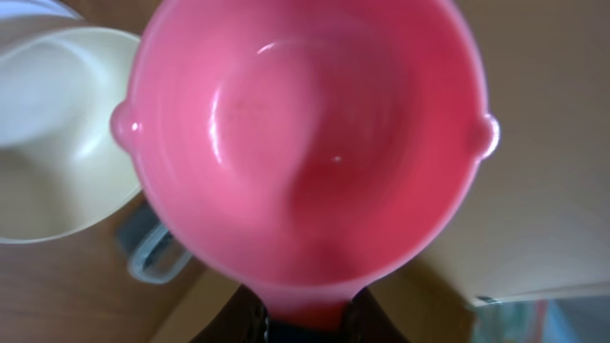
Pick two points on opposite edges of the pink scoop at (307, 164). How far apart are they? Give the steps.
True span: about 8.2 cm
Opposite edges: (135, 164), (477, 164)
Span in pixels = 477 - 135 = 342 px
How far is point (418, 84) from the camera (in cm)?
8.5
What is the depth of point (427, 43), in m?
0.079
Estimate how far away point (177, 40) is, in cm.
7.8
